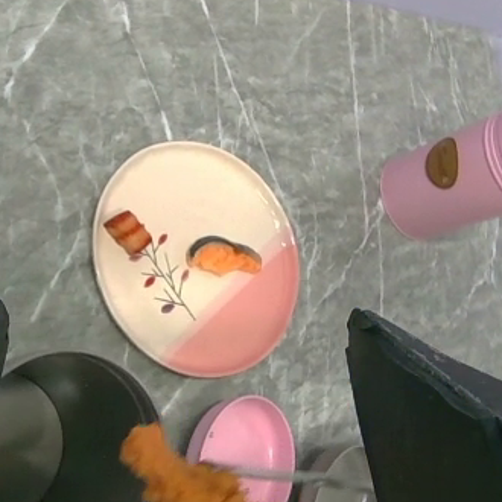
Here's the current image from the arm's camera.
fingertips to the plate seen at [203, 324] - 362 mm.
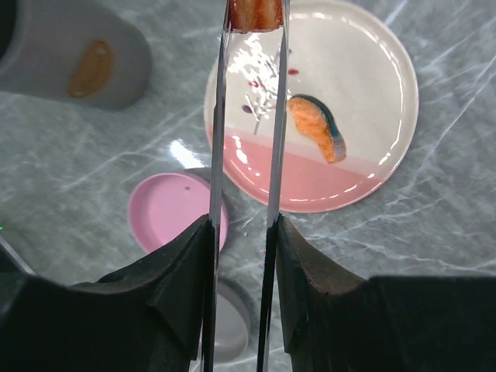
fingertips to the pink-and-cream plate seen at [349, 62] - 224 mm.
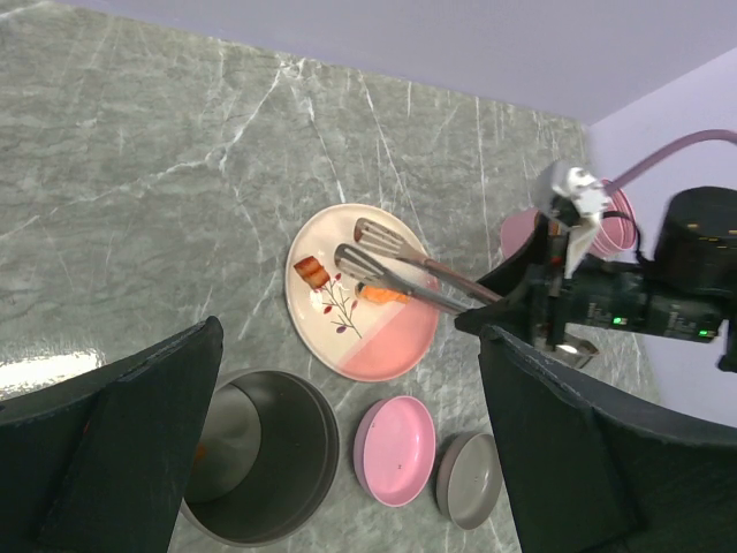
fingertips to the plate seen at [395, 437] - 389 mm.
